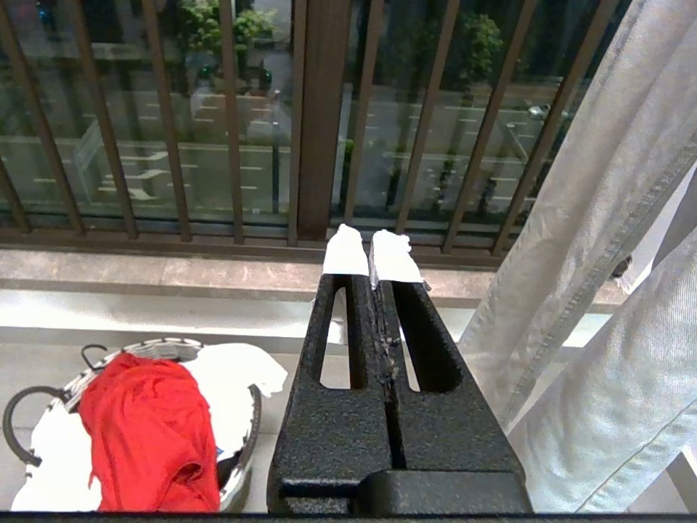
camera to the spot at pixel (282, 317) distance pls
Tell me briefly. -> In this image, the depth of the spot at pixel (282, 317) is roughly 51.2 inches.
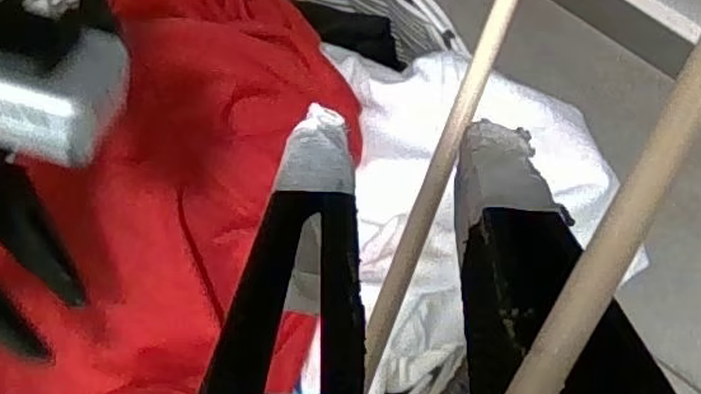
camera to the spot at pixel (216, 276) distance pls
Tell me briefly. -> In this image, the depth of the spot at pixel (216, 276) is roughly 17.4 inches.
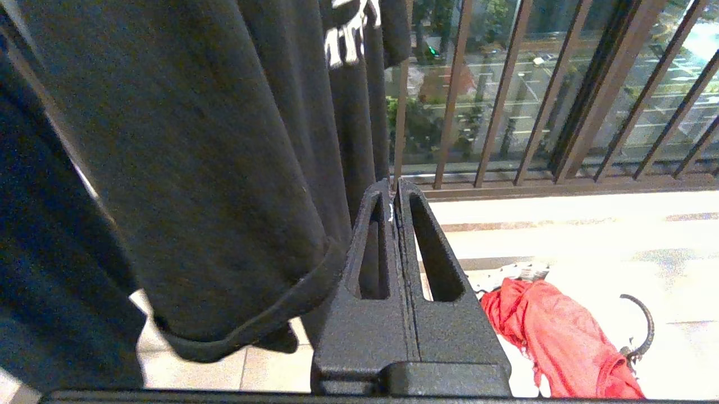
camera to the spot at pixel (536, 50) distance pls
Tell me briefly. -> In this image, the depth of the spot at pixel (536, 50) is roughly 36.2 inches.
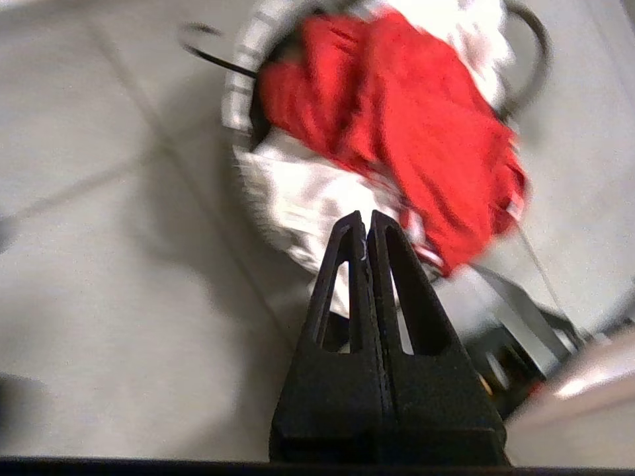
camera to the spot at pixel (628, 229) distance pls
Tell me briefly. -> In this image, the depth of the spot at pixel (628, 229) is roughly 48.9 inches.
